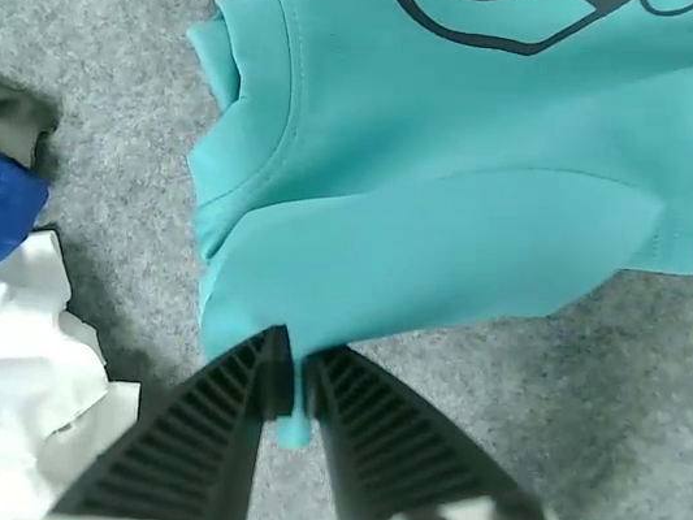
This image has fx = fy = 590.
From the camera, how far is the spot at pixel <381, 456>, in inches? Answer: 3.7 in.
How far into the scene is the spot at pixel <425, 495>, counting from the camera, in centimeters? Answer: 8.5 cm.
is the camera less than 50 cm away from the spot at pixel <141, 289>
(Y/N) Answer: Y.
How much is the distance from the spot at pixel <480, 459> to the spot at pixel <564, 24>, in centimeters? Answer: 16.9 cm.
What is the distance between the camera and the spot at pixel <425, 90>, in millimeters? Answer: 205 mm.
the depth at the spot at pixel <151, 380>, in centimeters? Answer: 26.2 cm.
